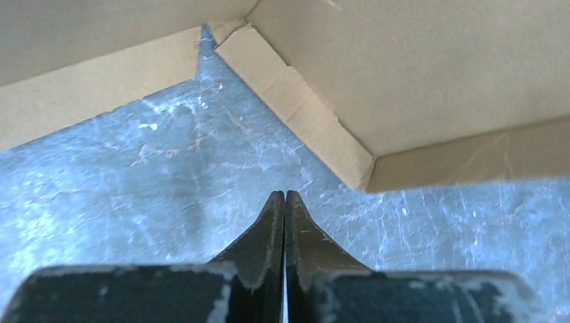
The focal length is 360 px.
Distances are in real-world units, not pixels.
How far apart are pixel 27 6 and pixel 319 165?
0.174m

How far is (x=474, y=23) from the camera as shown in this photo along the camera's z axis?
0.473 feet

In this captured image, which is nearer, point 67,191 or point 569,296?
point 67,191

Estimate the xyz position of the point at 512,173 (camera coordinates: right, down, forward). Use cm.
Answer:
(10.5, 0.5, 16.3)

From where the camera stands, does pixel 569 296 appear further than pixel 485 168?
Yes

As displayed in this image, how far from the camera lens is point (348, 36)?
18.8 cm

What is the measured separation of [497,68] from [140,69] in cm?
17.7

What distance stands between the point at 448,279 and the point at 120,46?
0.195 meters

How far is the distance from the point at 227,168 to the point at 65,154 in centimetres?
8.6

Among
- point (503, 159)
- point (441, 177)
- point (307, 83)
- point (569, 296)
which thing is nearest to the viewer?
point (503, 159)

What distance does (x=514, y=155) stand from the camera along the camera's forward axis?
0.165 m

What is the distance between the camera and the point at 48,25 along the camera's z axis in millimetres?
136

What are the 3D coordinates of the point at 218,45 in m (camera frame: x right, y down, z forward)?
(-0.040, -0.069, 0.213)

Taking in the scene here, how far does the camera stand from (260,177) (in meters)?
0.228

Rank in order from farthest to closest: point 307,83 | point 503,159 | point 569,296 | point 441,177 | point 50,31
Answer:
point 569,296 > point 307,83 > point 441,177 > point 503,159 > point 50,31

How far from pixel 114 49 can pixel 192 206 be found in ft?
0.311

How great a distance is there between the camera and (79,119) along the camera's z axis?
19.0 cm

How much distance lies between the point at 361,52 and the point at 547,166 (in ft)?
0.333

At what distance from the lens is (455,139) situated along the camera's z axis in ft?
0.646

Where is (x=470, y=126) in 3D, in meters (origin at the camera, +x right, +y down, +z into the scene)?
(0.096, -0.018, 0.183)

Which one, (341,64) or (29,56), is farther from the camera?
(341,64)

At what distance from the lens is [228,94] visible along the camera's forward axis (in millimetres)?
220

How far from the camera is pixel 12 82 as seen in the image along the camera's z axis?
6.57 inches
